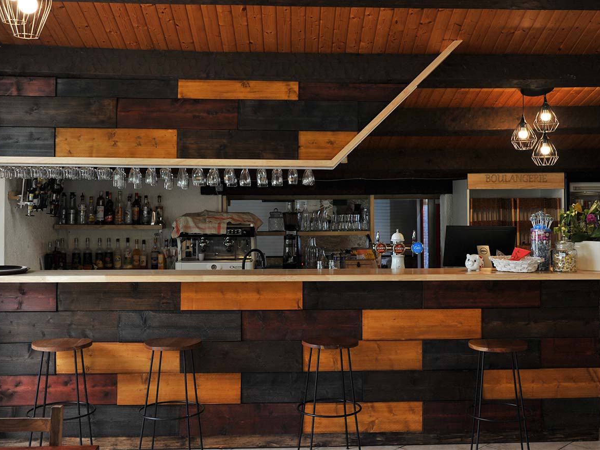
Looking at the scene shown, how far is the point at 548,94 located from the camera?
552 cm

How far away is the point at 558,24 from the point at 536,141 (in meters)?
2.11

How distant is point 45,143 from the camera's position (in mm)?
4107

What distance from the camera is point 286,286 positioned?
13.5 feet

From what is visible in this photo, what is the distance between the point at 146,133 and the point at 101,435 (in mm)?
2084

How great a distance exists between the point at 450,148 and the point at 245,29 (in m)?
3.80

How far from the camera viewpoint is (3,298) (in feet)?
13.6

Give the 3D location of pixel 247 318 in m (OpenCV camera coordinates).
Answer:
(-0.36, 0.65, 4.12)

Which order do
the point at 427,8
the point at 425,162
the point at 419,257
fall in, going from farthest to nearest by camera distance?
1. the point at 419,257
2. the point at 425,162
3. the point at 427,8

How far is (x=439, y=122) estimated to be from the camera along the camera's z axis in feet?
18.9

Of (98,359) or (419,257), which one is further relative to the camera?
(419,257)

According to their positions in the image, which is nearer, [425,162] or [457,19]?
[457,19]

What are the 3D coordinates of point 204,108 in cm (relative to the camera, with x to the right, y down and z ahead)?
(-66, -80, 411)

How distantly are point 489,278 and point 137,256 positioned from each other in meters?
4.81

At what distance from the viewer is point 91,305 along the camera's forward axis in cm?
412

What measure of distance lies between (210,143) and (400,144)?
3.37 m

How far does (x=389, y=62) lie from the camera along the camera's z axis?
4143 mm

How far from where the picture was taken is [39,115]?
4117mm

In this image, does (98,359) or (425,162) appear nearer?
(98,359)

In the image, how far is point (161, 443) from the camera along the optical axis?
4.07 metres

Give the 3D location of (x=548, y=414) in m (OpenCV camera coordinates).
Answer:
(1.77, 1.35, 4.11)

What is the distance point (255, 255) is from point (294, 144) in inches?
137

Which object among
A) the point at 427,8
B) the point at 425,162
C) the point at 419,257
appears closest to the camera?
the point at 427,8
